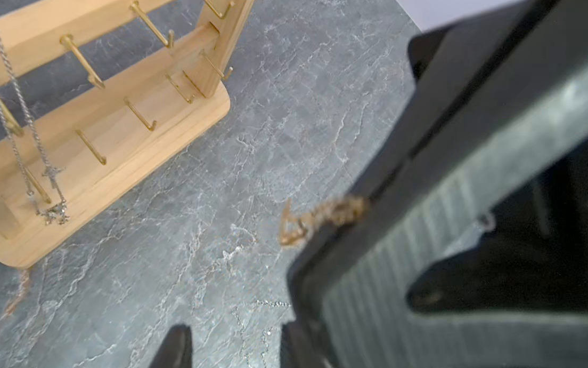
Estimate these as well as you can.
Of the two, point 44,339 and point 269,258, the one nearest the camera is point 44,339.
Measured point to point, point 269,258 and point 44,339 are 0.193 m apart.
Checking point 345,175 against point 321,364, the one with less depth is point 321,364.
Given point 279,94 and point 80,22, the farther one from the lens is point 279,94.
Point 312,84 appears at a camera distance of 0.452 m.
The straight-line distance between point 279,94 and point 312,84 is 0.052 m.
